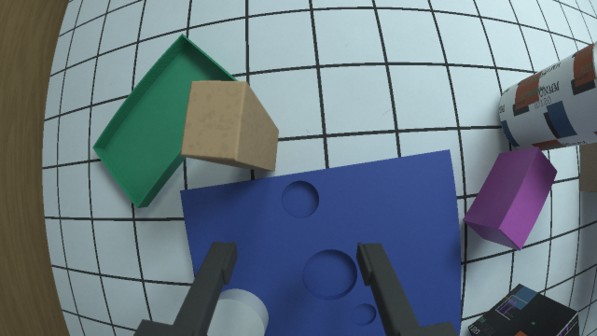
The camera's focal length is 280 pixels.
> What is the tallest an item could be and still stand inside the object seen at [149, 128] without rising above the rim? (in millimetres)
approx. 15 millimetres
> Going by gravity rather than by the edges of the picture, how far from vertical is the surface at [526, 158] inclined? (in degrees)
approx. 0 degrees
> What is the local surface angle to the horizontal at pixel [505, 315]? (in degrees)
approx. 90 degrees
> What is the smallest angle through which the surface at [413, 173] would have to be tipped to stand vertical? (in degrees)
approx. 90 degrees
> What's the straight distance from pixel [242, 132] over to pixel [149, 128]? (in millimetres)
approx. 157 millimetres
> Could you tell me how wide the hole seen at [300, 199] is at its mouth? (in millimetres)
approx. 27 millimetres
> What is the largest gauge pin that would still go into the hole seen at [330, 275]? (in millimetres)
approx. 42 millimetres
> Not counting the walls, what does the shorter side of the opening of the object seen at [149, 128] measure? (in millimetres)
approx. 74 millimetres
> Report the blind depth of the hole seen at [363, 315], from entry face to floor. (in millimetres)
approx. 5 millimetres
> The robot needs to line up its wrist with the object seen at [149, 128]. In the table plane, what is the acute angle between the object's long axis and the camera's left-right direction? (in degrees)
approx. 47 degrees
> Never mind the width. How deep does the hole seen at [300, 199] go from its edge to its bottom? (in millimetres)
approx. 7 millimetres
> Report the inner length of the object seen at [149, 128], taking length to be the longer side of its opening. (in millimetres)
approx. 129 millimetres
